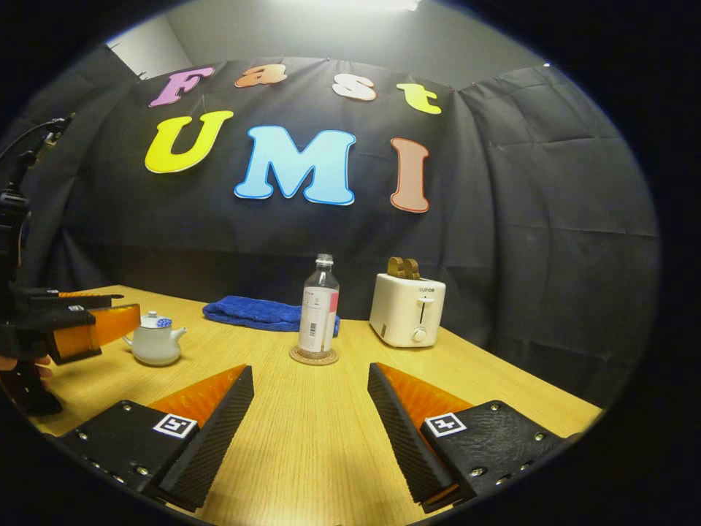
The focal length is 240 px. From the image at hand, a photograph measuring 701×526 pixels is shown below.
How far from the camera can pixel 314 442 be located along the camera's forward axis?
0.16 m

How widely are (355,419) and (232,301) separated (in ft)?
1.63

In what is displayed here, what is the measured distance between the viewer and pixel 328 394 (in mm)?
261

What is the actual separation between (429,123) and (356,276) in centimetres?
79.3

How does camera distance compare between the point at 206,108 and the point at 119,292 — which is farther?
the point at 206,108

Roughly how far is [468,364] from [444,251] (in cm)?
45.5

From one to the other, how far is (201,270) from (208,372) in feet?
1.46

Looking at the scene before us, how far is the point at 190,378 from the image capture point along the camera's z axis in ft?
0.71

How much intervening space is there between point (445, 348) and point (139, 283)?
0.95 meters

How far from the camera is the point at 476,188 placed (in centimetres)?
77.9

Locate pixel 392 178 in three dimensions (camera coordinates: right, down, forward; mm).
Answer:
(148, -315, 718)

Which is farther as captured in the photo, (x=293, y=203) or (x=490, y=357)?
(x=293, y=203)

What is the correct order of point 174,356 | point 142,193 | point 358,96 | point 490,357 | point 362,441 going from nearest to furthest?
point 362,441
point 174,356
point 490,357
point 142,193
point 358,96

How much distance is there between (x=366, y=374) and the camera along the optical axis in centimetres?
33.7

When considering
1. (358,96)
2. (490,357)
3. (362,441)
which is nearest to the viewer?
(362,441)

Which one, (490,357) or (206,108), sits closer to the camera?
(490,357)

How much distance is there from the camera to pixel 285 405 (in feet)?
0.72

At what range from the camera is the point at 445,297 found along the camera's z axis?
740 millimetres

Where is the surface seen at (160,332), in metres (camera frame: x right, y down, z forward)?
(-0.247, 0.105, 0.217)

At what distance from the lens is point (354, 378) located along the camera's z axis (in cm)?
31.7

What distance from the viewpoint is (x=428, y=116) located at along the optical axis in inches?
30.80

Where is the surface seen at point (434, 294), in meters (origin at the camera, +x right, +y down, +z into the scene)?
(0.174, 0.072, 0.454)

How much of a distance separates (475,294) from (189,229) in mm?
981
